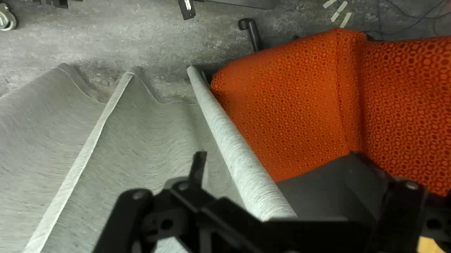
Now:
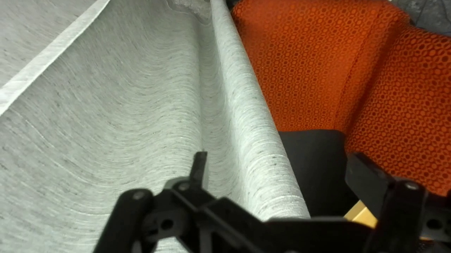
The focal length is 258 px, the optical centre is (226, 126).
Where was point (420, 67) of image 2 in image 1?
[394, 74]
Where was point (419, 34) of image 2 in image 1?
[379, 47]
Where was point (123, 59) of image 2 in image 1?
[128, 170]
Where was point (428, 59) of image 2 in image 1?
[397, 65]
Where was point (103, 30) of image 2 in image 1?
[103, 154]
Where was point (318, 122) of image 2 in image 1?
[332, 152]
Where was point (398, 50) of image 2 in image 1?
[368, 66]
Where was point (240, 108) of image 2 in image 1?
[240, 180]
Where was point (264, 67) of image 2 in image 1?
[258, 122]
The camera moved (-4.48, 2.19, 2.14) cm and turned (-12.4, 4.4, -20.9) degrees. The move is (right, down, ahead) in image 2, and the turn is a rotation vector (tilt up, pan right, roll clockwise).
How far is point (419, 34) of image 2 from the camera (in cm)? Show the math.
In image 1: (379, 47)
Lens distortion: small
Without the rotation = (379, 47) rotated by (12.4, -4.4, 20.9) degrees = (391, 48)
Disparity in x = 391 - 419 = -28 px
Pixels from centre = 391 - 226 = 165 px
Depth = (focal length * move right - pixels from centre * move ahead) / disparity = (258 * (-4.48) - 165 * 2.14) / (-28) = (-1155.84 - 353.1) / (-28) = -1508.94 / (-28) = 53.9 cm
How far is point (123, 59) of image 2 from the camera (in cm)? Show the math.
In image 1: (128, 170)
Lens distortion: small
Without the rotation = (128, 170) rotated by (12.4, -4.4, 20.9) degrees = (105, 73)
Disparity in x = 105 - 123 = -18 px
Pixels from centre = 105 - 226 = -121 px
Depth = (focal length * move right - pixels from centre * move ahead) / disparity = (258 * (-4.48) - (-121) * 2.14) / (-18) = (-1155.84 - (-258.94)) / (-18) = -896.9 / (-18) = 49.8 cm
